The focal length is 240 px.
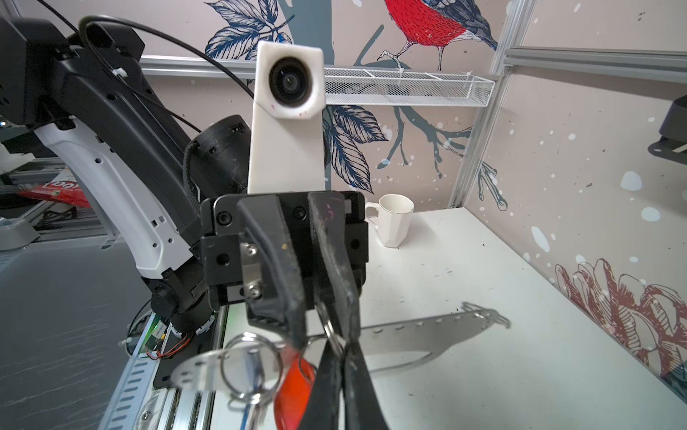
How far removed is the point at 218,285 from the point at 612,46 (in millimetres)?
738

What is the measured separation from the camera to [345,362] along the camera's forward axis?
3.10 inches

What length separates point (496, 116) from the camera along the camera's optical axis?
27.59 inches

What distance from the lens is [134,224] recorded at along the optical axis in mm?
298

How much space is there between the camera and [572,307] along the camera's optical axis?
0.508 meters

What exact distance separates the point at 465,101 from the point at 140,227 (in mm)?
696

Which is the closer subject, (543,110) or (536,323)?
(536,323)

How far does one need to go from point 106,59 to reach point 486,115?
811 millimetres

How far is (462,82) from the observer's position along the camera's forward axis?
60.3 centimetres

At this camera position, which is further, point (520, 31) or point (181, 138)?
point (520, 31)

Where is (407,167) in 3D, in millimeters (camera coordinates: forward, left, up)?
(759, -205, 130)

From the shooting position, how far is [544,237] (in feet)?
1.979

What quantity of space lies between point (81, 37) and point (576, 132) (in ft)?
2.630

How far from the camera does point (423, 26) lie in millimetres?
574

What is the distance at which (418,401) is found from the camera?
1.182 ft

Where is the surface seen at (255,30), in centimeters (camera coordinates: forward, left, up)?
(50.3, 18.2, 35.4)

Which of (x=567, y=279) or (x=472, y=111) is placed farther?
(x=472, y=111)

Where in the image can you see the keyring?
(252,399)
